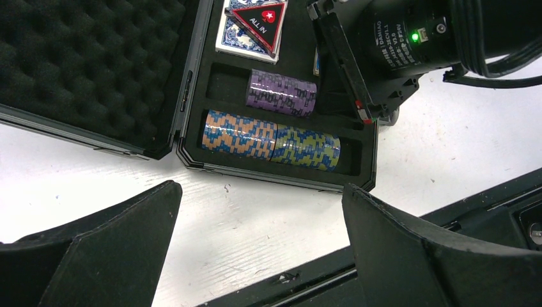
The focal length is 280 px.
Q1. Using depth, how far is the red-black triangle seen at 260,18 from the purple chip roll seen at 281,94 (cm)? No need to be exact.
A1. 9 cm.

Q2. How wide must the gripper open to fit around the purple chip roll seen at 281,94 (cm)? No need to be exact.
A2. 4 cm.

Q3. I want to know how far the red-black triangle seen at 260,18 is from the camera. Report lengths in cm. No need to be exact.
A3. 29 cm.

Q4. Along whichever side is longest, how long is the purple chip roll seen at 281,94 (cm)? No need to be exact.
A4. 7 cm.

Q5. Along the viewing direction, how far away is the purple chip roll seen at 281,94 (cm)? No need to be exact.
A5. 27 cm.

